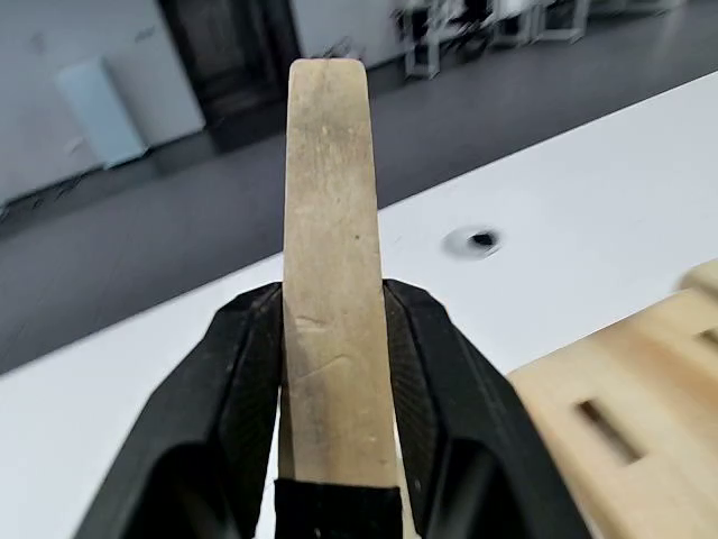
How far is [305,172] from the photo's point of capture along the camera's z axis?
0.11m

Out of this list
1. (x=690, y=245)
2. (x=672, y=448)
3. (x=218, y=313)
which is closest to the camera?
(x=218, y=313)

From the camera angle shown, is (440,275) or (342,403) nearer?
(342,403)

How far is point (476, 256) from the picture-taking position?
34.5 cm

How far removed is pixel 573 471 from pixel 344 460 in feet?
0.54

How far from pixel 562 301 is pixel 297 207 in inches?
9.96

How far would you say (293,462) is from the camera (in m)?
0.08

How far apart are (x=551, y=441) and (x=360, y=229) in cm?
17.9

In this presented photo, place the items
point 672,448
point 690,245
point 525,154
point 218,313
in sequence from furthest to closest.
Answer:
point 525,154 > point 690,245 > point 672,448 > point 218,313

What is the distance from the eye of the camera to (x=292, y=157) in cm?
10.9

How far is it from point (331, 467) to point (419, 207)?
41.5cm

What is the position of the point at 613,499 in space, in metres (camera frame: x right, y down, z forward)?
(0.124, 0.104, 0.166)

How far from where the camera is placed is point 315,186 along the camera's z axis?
0.10 metres

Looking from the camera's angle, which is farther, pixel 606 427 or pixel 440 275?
pixel 440 275

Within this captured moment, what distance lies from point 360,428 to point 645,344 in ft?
0.77

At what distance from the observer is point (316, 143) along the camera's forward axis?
11.1 centimetres

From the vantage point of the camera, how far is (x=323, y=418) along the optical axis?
8.1 centimetres

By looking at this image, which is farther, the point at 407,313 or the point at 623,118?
the point at 623,118

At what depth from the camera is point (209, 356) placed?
6.3cm

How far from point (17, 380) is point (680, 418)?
573 mm

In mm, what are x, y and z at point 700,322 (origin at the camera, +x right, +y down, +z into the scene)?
(225, 24, 222)

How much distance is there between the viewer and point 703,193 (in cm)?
33.6

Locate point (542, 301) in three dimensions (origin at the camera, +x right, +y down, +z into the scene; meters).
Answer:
(0.150, 0.013, 0.280)
